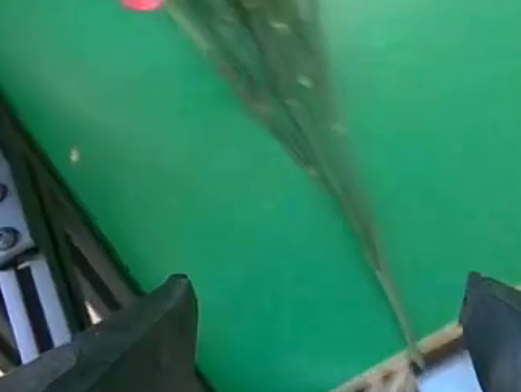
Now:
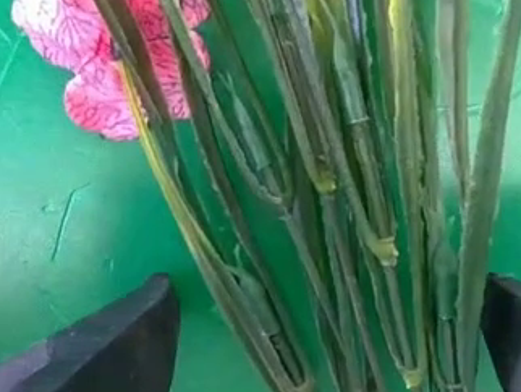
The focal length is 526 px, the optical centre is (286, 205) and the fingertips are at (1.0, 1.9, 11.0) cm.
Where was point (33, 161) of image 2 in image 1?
[111, 30]
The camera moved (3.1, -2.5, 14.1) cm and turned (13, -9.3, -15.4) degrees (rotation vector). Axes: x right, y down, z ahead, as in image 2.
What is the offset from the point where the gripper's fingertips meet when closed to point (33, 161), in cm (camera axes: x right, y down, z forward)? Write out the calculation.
Match in image 1: (111, 30)
Lens distortion: small
Corrected for the turn = (111, 30) rotated by (-13, 9.3, 15.4) degrees = (240, 132)
Shift in x = 240 - 33 = 207 px
Pixels from centre = 240 - 286 = -46 px
Depth = (focal length * move right - pixels from centre * move ahead) / shift = (526 * 3.1 - (-46) * 14.1) / 207 = (1630.6 - (-648.6)) / 207 = 2279.2 / 207 = 11.0 cm
Right of the camera = (x - centre x) * depth / focal length = (33 - 286) * 11.0 / 526 = -5.3 cm
Down from the camera = (y - centre y) * depth / focal length = (161 - 205) * 11.0 / 526 = -0.9 cm
Offset = (right, down, depth) - fingertips = (-5.3, -0.9, 11.0) - (1.0, 1.9, 11.0) = (-6.3, -2.8, 0.0) cm
Between the fingers? no
